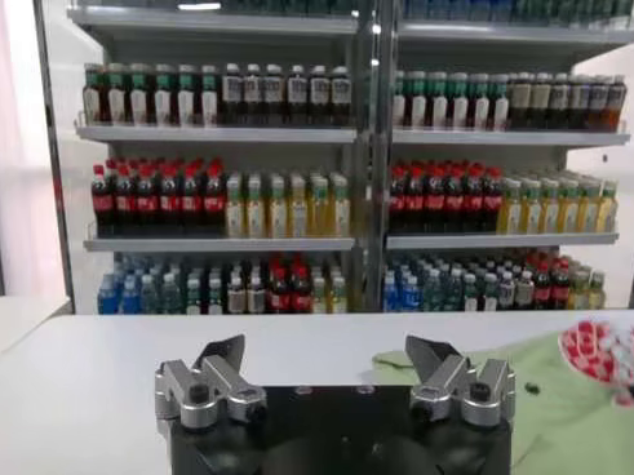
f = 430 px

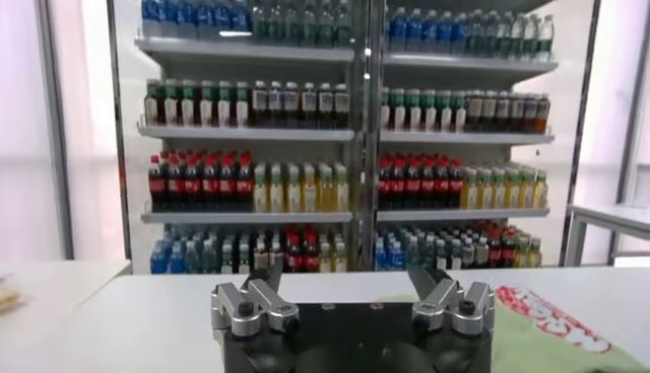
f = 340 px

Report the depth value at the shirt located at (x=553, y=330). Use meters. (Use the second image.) 0.49 meters.
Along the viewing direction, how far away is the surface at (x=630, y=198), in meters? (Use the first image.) 1.57 meters.
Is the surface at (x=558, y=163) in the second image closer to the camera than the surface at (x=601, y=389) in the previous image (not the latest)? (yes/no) No.
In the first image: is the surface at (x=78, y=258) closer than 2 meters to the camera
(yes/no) Yes.
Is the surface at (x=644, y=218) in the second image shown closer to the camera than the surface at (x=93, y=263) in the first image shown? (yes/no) Yes.
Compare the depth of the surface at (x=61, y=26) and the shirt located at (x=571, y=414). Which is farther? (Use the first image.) The surface at (x=61, y=26).
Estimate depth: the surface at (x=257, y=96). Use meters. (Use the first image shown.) 1.37 meters.
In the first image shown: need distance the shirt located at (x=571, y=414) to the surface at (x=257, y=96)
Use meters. 1.22 meters.
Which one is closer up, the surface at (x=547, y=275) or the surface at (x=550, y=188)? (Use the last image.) The surface at (x=547, y=275).
